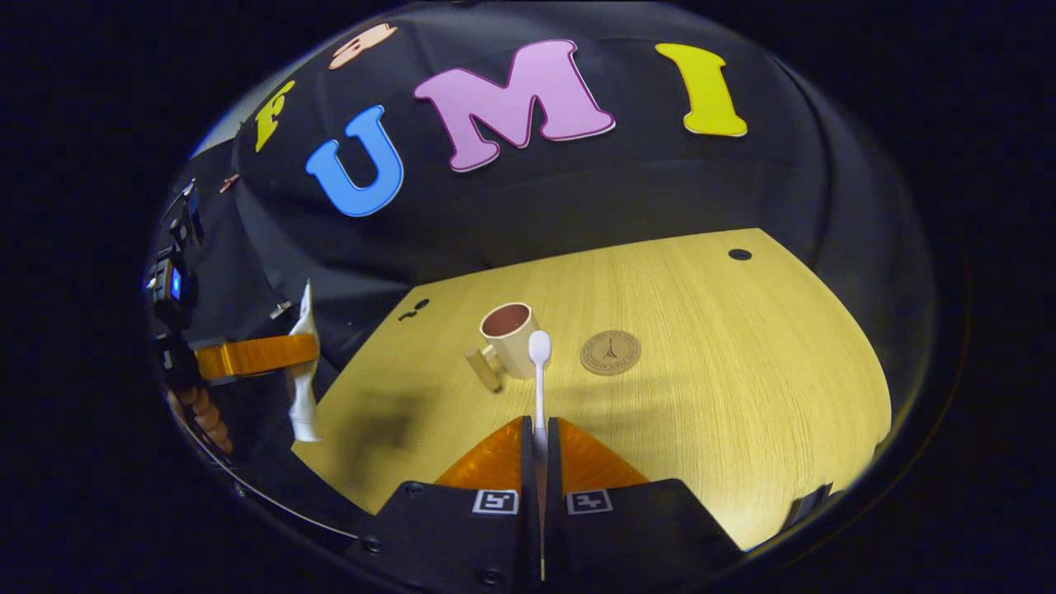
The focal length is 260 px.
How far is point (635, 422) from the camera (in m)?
0.268
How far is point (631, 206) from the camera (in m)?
0.541
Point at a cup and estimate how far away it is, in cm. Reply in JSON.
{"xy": [510, 337], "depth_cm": 33.5}
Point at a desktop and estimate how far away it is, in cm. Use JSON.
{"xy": [742, 371], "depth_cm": 25.4}
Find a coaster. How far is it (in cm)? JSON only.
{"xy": [610, 352], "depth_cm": 37.7}
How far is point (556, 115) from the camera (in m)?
0.387
